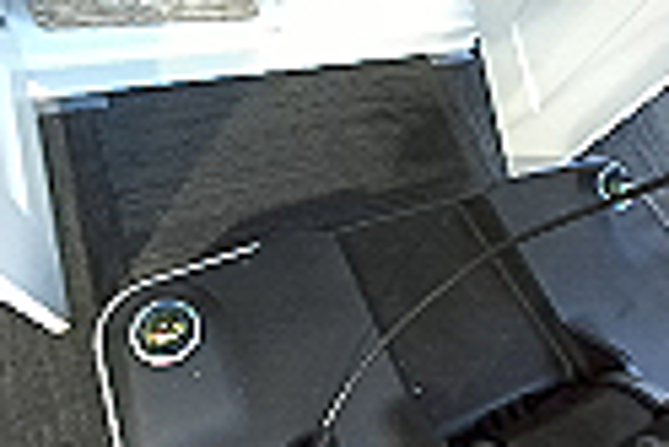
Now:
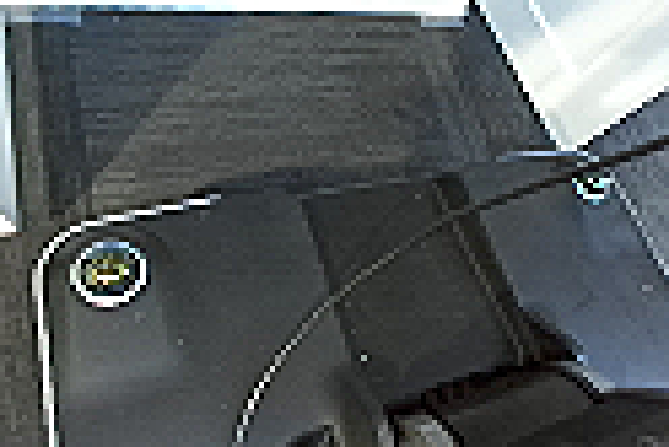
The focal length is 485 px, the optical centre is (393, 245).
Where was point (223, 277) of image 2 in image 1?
[272, 323]
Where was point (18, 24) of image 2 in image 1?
[49, 115]
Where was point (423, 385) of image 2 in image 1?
[478, 411]
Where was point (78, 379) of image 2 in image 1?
[147, 441]
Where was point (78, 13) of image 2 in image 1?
[103, 97]
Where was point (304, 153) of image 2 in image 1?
[328, 198]
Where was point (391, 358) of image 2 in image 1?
[443, 387]
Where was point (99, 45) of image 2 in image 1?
[128, 122]
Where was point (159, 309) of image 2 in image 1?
[215, 364]
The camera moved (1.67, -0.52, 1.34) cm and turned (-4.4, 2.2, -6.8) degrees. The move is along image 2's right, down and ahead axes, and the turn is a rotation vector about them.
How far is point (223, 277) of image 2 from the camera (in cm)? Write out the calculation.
In image 1: (272, 323)
Lens distortion: small
With the camera's turn undone = (272, 323) rotated by (4.4, -2.2, 6.8) degrees = (247, 270)
Disparity in x = 247 − 223 = 24 px
Pixels from centre = 247 − 393 = -146 px
Depth = (focal length × move right − pixels from centre × move ahead) ÷ disparity = (485 × 1.67 − (-146) × 1.34) ÷ 24 = (809.95 − (-195.64)) ÷ 24 = 1005.59 ÷ 24 = 41.9 cm
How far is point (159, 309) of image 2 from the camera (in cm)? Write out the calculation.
In image 1: (215, 364)
Lens distortion: small
With the camera's turn undone = (215, 364) rotated by (4.4, -2.2, 6.8) degrees = (186, 304)
Disparity in x = 186 − 159 = 27 px
Pixels from centre = 186 − 393 = -207 px
Depth = (focal length × move right − pixels from centre × move ahead) ÷ disparity = (485 × 1.67 − (-207) × 1.34) ÷ 27 = (809.95 − (-277.38)) ÷ 27 = 1087.33 ÷ 27 = 40.3 cm
